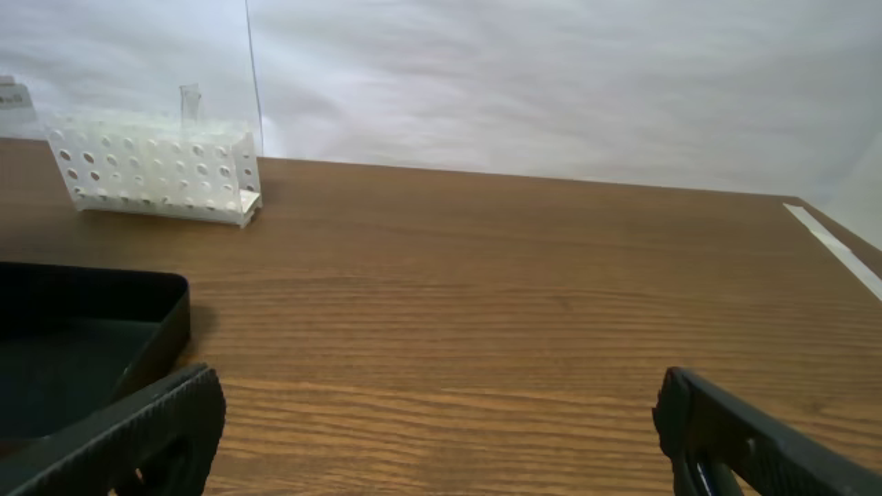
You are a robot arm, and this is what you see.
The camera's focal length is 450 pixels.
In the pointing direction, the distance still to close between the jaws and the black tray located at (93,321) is 0.192 m.
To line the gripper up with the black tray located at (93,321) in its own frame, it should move 0.262 m left and 0.130 m down.
